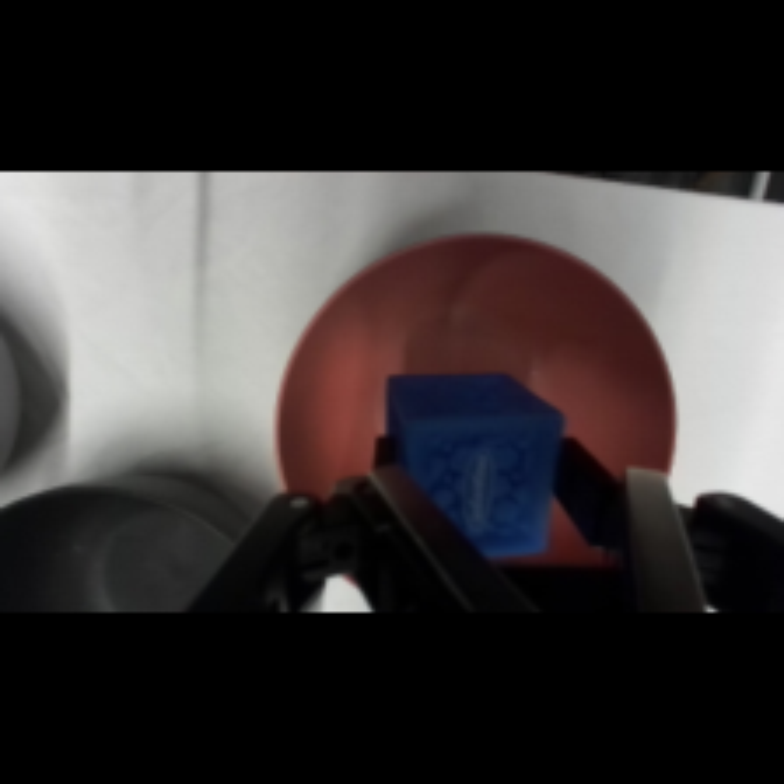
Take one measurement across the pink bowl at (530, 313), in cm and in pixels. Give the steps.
Actual span ~ 15.5 cm
Opposite edges: (290, 373), (660, 346)
Span in pixels = sqrt((660 - 290)**2 + (373 - 346)**2) = 371 px
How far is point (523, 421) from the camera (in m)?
0.13
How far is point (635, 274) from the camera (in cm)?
22.8
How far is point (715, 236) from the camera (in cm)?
22.4
